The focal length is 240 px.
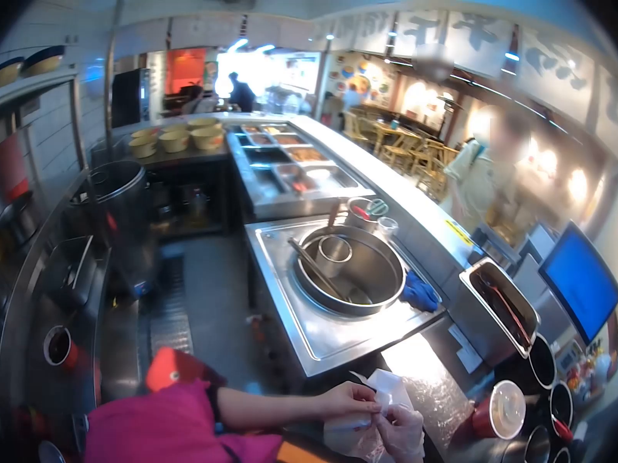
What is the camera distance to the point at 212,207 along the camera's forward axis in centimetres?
179.4

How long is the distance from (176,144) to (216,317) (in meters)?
1.30

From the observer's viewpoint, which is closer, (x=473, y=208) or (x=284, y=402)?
(x=284, y=402)

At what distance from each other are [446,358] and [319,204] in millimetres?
904

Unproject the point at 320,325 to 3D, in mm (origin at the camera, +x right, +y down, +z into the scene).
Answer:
(36, 281, 674)

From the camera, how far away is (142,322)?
4.120 ft

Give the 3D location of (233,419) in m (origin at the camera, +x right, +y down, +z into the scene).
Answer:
(-0.106, 0.264, 0.244)

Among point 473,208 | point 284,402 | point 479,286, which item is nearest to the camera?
point 284,402

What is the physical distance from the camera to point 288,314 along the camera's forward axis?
0.67 m

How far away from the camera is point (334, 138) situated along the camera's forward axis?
1748 millimetres

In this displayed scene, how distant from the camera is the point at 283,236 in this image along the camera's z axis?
94.4cm

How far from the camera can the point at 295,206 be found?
113.6 cm

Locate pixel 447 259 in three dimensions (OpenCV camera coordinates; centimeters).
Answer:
(56.1, 10.5, 83.4)

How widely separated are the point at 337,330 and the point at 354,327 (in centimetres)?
6.3

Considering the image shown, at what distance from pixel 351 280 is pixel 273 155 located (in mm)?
908

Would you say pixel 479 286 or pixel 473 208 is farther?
pixel 473 208

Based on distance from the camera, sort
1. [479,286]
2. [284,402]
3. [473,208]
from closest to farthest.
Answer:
[284,402]
[479,286]
[473,208]

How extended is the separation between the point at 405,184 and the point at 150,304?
72.77 inches

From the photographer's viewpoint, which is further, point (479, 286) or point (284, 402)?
point (479, 286)

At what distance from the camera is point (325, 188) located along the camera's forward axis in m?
1.21

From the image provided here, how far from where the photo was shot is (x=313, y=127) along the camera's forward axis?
1.92m

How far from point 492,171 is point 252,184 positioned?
55.59 inches

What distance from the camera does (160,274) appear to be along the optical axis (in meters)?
1.45
